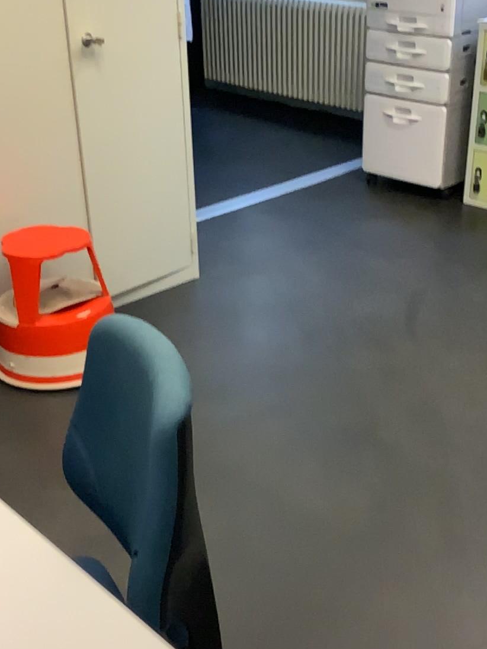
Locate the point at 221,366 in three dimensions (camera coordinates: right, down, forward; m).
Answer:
(-0.07, 0.14, 3.09)

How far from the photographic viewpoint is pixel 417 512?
236cm

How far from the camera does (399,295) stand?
11.7ft

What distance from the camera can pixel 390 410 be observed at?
111 inches

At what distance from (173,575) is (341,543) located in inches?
43.2

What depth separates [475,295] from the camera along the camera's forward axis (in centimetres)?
356

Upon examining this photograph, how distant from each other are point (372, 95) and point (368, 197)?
0.48 metres

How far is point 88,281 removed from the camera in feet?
10.7

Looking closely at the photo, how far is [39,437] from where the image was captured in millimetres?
2710

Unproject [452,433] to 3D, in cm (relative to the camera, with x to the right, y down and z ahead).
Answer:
(60, 31, 269)

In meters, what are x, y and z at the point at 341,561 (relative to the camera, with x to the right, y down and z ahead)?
(0.23, 0.56, 2.21)

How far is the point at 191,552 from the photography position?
4.21ft

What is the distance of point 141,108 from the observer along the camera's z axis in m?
3.42

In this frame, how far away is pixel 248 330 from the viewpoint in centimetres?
333

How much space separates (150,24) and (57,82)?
0.44 m
